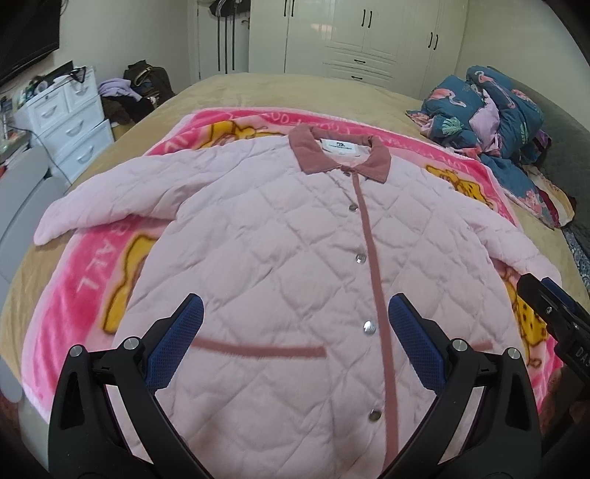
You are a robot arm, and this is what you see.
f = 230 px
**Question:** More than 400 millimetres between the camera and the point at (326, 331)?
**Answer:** No.

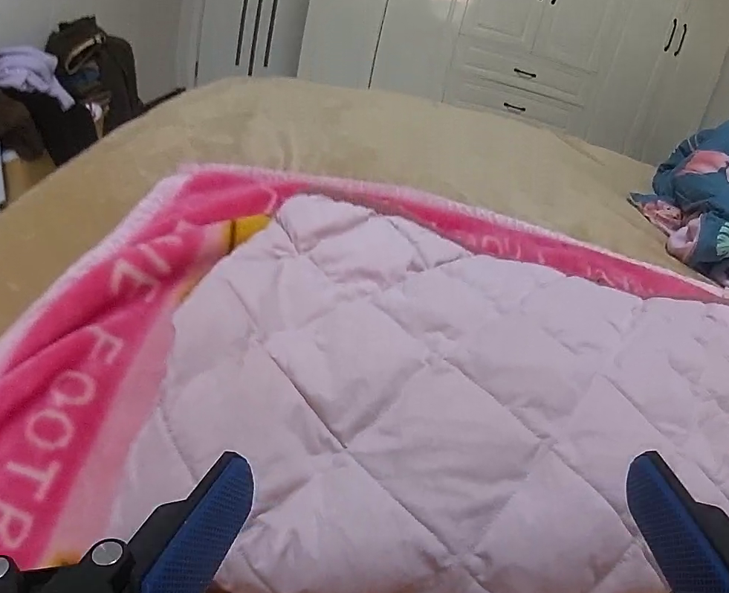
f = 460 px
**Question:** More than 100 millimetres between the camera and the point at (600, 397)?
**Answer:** Yes.

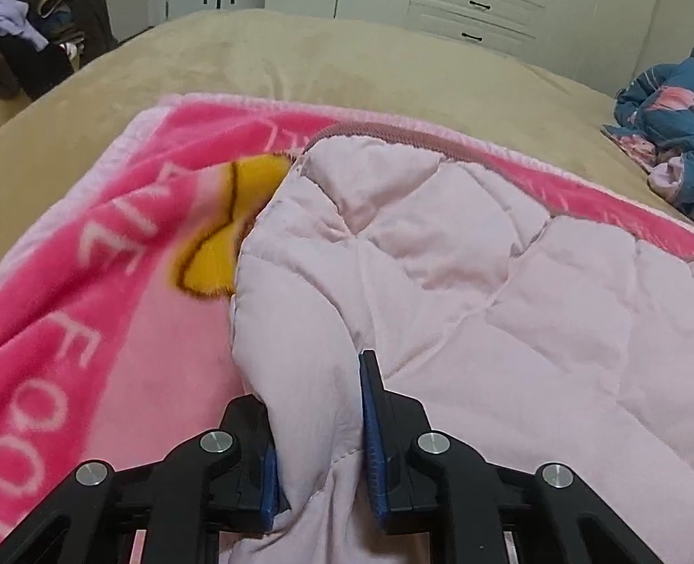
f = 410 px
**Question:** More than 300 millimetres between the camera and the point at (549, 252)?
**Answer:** No.

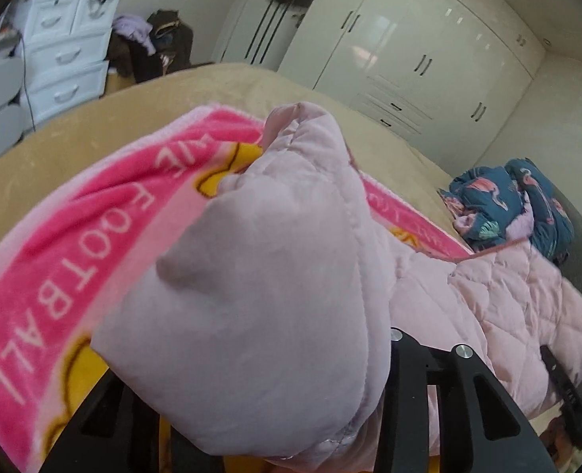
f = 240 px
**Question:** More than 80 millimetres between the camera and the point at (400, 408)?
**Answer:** No.

